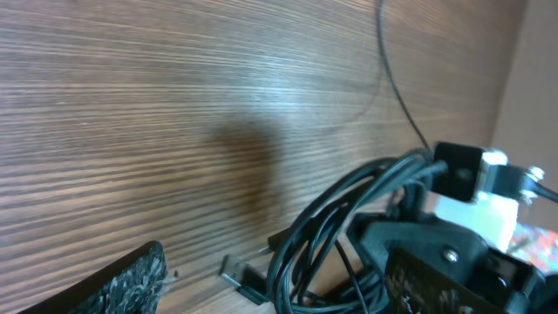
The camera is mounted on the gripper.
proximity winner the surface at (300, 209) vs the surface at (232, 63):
The surface at (232, 63)
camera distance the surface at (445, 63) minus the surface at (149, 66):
26.6 cm
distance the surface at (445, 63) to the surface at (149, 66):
44.6 cm
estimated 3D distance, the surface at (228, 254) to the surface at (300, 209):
9.0 cm
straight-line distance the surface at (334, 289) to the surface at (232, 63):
33.3 cm
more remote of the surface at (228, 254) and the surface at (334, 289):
The surface at (334, 289)
